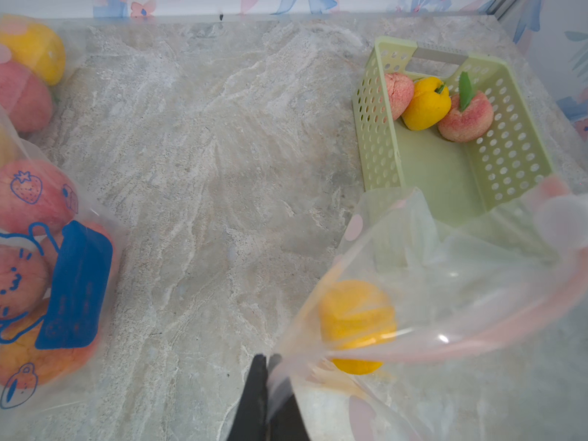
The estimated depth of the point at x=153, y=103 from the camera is 316 millimeters.
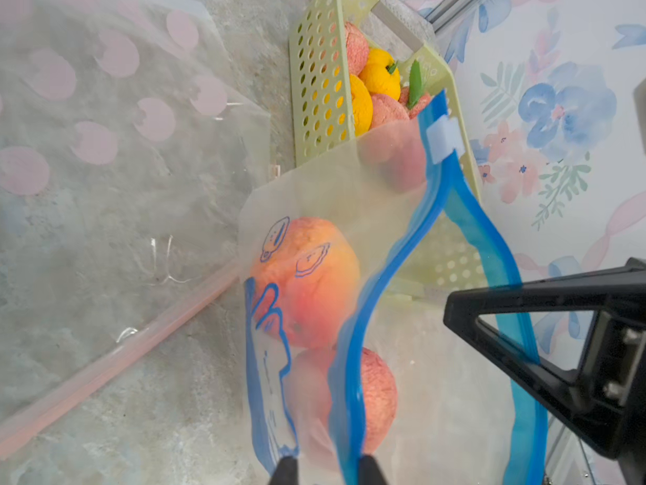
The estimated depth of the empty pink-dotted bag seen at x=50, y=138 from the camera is 204 millimeters.
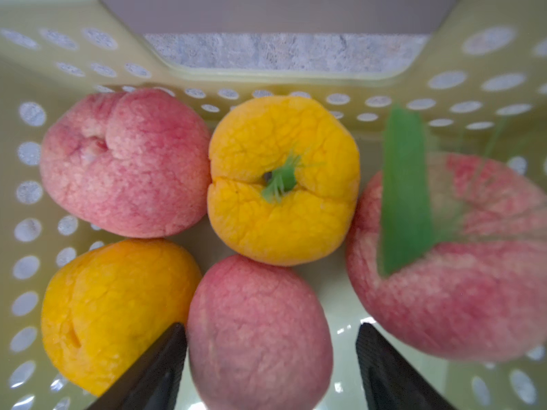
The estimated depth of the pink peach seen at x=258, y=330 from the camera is 74 millimeters.
